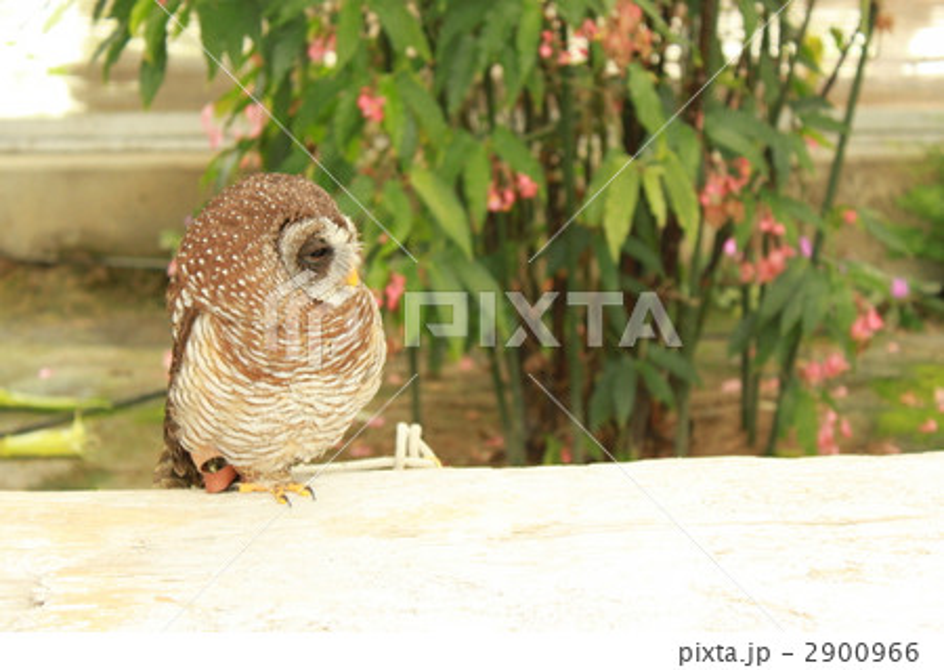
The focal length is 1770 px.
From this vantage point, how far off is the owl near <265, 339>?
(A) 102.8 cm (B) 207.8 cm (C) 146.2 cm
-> C
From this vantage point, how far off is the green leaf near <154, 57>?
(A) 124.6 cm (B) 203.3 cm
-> B
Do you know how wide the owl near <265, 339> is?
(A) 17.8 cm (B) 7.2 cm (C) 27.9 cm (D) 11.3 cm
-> A
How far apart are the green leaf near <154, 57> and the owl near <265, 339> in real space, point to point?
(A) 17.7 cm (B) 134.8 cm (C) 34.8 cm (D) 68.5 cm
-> D
